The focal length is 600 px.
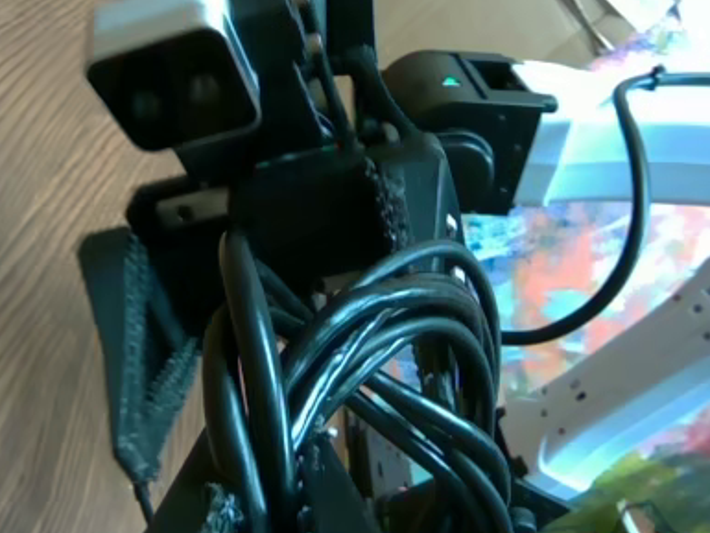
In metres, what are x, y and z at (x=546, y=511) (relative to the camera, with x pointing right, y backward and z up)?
(0.135, -0.457, -0.176)

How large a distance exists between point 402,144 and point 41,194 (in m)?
0.350

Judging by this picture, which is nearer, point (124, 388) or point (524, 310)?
point (124, 388)

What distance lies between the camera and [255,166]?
0.201 meters

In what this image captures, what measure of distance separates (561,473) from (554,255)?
674 millimetres

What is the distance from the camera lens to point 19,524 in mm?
289

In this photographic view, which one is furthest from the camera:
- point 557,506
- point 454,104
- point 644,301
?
point 644,301

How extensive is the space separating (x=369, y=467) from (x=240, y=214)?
41.3 centimetres

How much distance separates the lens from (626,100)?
0.280 meters

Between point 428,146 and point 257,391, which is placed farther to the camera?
point 428,146

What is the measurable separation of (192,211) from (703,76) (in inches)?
9.56

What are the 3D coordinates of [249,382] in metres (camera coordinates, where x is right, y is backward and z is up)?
(-0.015, -0.084, -0.016)

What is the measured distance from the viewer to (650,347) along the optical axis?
417 mm

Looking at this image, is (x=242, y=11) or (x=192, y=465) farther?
(x=242, y=11)

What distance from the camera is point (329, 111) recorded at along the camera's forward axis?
0.203m

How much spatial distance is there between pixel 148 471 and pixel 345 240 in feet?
0.326

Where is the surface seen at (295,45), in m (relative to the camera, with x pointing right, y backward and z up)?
(-0.017, -0.169, 0.064)

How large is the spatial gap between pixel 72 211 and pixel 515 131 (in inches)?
13.72

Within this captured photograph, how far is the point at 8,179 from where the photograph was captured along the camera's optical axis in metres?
0.411

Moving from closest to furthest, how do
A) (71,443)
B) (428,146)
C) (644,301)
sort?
(428,146)
(71,443)
(644,301)

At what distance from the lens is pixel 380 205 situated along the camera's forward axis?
0.182 meters

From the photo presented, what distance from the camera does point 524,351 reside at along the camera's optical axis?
120.3 centimetres

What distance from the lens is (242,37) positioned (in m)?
0.162
